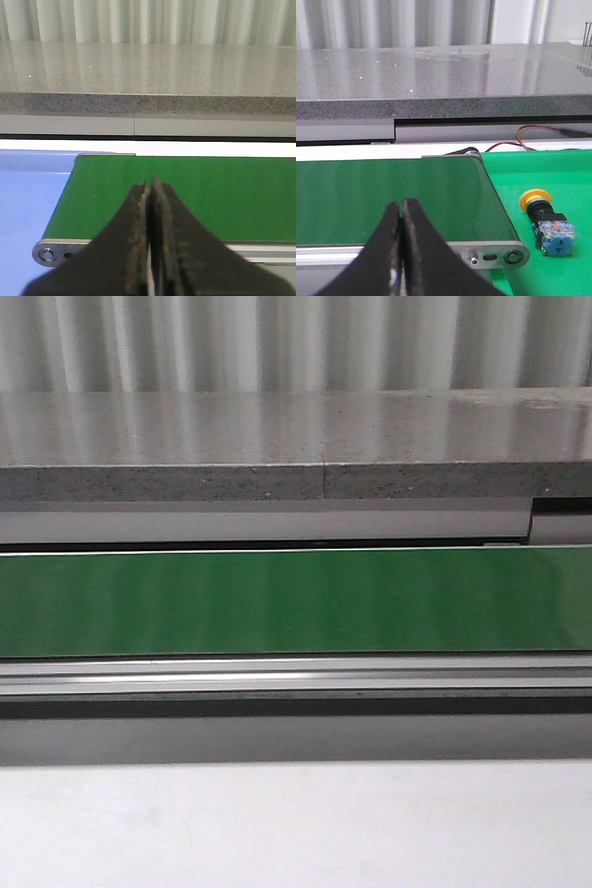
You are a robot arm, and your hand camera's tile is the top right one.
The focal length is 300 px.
What's the lateral misalignment of the button at pixel x=546, y=221 relative to the jaws?
=> Right by 15.5 centimeters
Given the gripper's current pointing direction, how far ahead of the fingertips is the button at pixel x=546, y=221?
=> 18.4 centimeters
